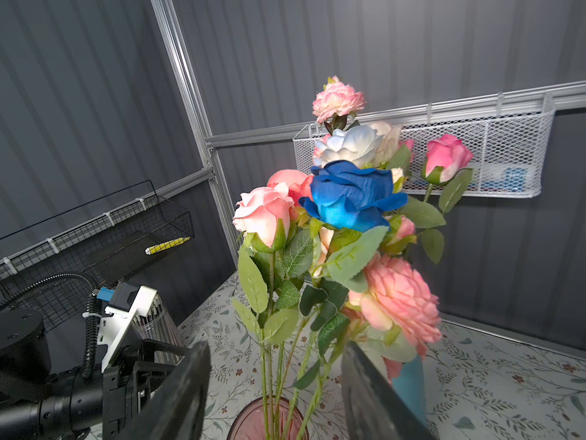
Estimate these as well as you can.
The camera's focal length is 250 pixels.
How far are point (233, 67) and the blue rose at pixel (352, 198) from each other? Use a full sentence.
The vector from point (233, 67) to the blue rose at pixel (352, 198) has a length of 26.5in.
Determine whether point (489, 360) or point (569, 163) is closer to the camera. Use a full sentence.
Of point (489, 360) and point (569, 163), the one in front from the camera's view is point (569, 163).
Which one is closer up, point (296, 246) or point (64, 115)? Use a full sentence.
Of the two, point (296, 246) and point (64, 115), the one nearest the camera is point (296, 246).
Verify: the blue rose at pixel (352, 198) has smaller depth from the camera than point (493, 408). True or false?
True.
Is it more than 40in from the camera to point (233, 67)? True or false?
False.
What depth does the camera see point (474, 94) at? Use a full sentence.
Relative to the camera, point (474, 94) sits at a depth of 17.3in.
